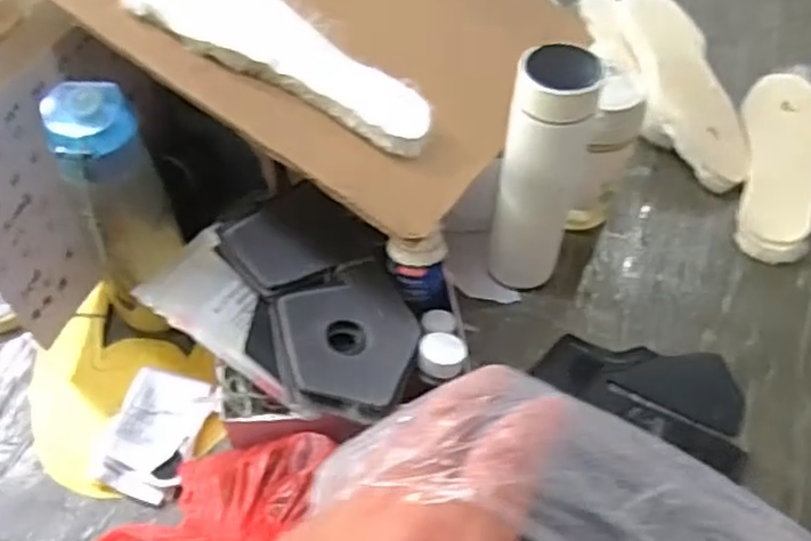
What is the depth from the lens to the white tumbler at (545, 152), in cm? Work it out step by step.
Edge pixels: (567, 43), (517, 290)
True span across the line of sight ≈ 21.6 cm
Apparent span = √((567 - 517)² + (290 - 43)²) = 252 px
Focal length ≈ 730 px
Depth = focal length · true span / apparent span = 730 · 21.6 / 252 = 62.6 cm
